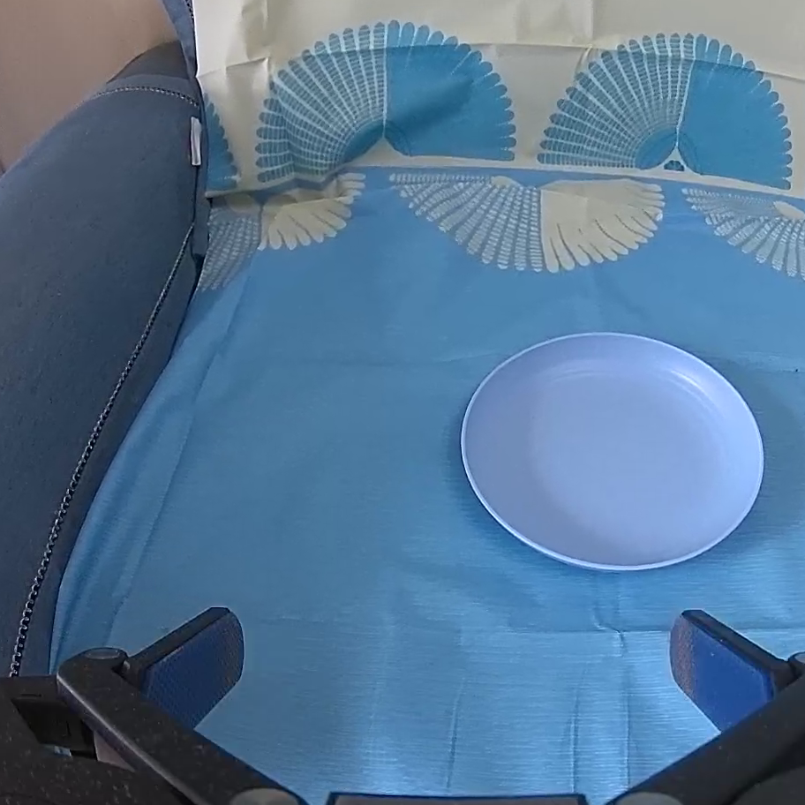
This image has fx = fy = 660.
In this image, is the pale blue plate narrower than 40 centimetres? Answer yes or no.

yes

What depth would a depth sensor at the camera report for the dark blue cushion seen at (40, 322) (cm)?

36.9 centimetres

